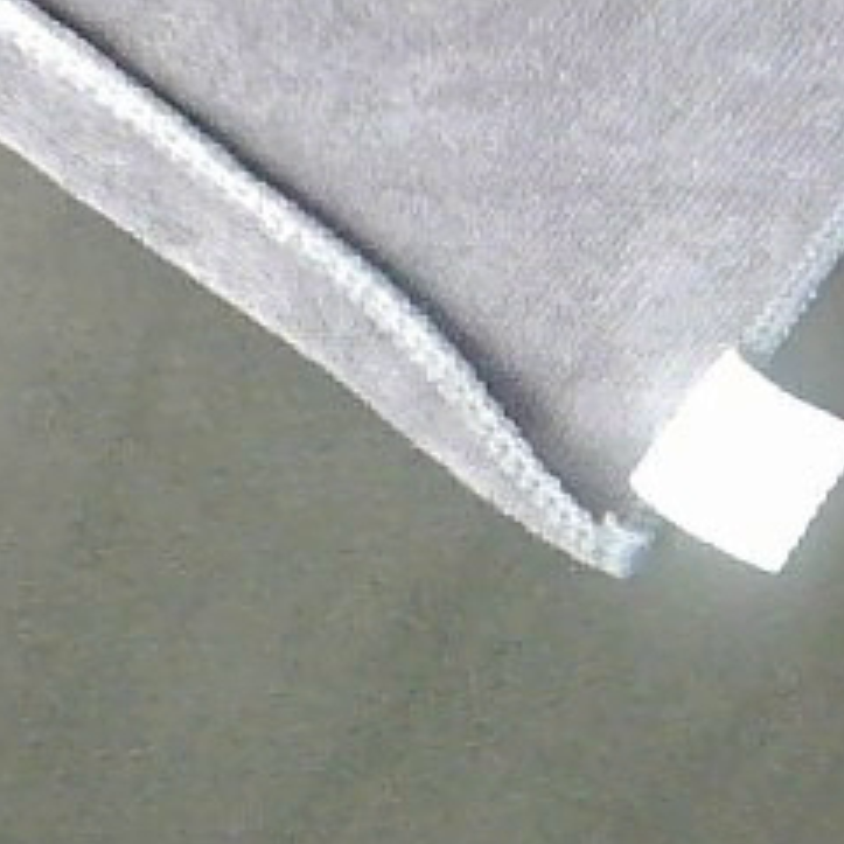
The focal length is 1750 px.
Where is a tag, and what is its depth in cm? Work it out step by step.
Location: (747, 464)
Opposite edges: (671, 417), (816, 509)
Size in pixels = √((816 − 671)² + (509 − 417)²) = 172 px
Real size ≈ 2.6 cm
Distance from the camera = focal length × real size / size in pixels = 1750 × 2.6 / 172 = 26.5 cm
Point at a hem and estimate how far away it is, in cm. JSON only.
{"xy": [327, 278], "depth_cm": 27.3}
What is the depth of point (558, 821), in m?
0.295
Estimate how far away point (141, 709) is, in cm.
30.8
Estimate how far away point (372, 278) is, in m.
0.273
